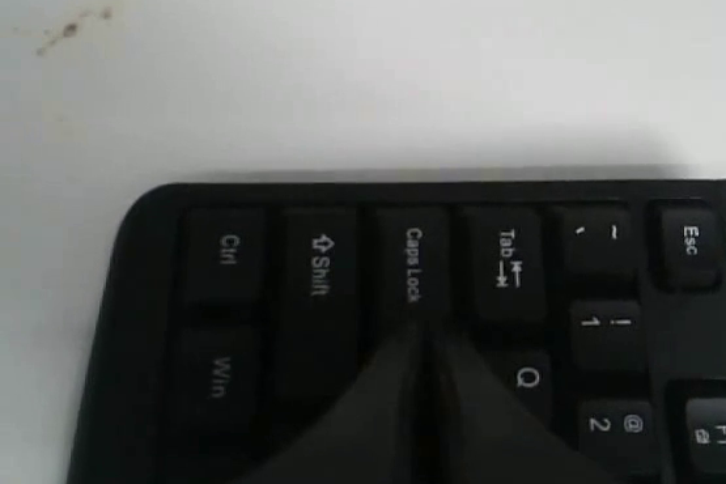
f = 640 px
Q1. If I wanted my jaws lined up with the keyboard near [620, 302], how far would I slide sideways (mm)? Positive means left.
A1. -39

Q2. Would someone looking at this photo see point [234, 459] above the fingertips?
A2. no

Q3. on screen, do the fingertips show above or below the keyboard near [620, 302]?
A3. below

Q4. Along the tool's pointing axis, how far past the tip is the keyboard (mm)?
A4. 14

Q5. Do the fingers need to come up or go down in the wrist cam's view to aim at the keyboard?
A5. up

